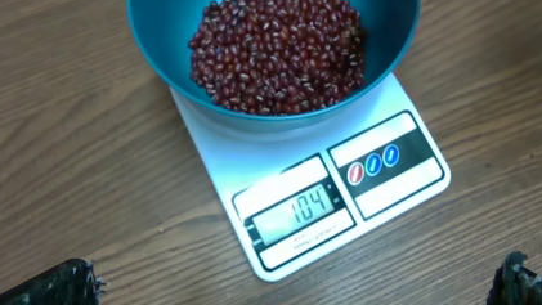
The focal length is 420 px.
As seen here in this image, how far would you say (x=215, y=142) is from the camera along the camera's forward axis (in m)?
0.296

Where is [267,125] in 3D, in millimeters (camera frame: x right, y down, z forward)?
(-2, -15, 230)

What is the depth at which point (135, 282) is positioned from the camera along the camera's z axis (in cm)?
29.4

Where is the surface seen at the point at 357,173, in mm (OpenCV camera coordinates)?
(61, 14, 290)

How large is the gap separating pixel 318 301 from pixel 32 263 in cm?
19.8

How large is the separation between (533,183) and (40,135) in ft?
1.230

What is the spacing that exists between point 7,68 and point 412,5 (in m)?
0.316

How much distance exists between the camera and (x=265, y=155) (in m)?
0.292

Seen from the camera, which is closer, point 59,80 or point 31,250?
point 31,250

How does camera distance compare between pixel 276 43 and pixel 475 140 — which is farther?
pixel 475 140

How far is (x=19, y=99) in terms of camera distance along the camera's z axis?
339 millimetres

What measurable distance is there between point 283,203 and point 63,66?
8.41 inches

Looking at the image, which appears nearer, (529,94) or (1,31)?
(529,94)

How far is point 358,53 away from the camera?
10.98 inches

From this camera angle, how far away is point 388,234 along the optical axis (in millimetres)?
295

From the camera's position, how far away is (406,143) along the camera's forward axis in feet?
0.964

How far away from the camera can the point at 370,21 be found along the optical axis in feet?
0.947
